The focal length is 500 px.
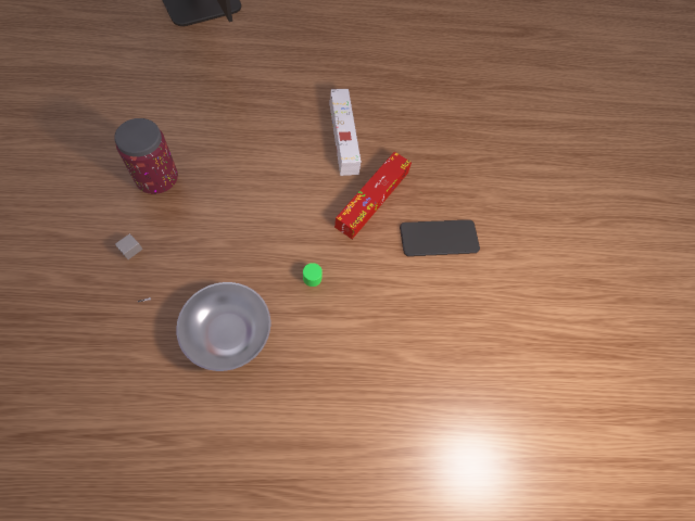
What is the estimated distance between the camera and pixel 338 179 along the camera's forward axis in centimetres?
102.3

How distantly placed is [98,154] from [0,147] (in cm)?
19.0

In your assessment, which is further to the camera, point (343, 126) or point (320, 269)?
point (343, 126)

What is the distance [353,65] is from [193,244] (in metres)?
0.567

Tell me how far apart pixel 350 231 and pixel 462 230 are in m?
0.224

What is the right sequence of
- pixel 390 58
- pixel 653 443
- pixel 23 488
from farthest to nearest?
pixel 390 58, pixel 653 443, pixel 23 488

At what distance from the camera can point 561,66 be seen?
1.214m

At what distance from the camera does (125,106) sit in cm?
106.0

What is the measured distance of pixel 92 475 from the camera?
75.7cm

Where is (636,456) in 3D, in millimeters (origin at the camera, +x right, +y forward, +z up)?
(482, 832, -326)

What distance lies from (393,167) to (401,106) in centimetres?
20.2

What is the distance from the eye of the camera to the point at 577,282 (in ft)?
3.161

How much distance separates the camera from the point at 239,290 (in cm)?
87.1

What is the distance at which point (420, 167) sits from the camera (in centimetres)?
105.2

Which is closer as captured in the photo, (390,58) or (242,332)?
(242,332)

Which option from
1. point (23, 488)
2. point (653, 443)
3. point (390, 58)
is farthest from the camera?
point (390, 58)

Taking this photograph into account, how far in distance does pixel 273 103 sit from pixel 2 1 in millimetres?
692

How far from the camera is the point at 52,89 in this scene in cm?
106.4

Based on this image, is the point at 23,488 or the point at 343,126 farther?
the point at 343,126

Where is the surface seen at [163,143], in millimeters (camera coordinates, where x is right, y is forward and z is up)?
(-328, 891, 208)

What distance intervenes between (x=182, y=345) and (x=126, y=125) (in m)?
0.400

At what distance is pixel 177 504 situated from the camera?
75.0cm

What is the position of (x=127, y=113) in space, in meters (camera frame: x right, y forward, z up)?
(-0.463, 1.053, 0.310)
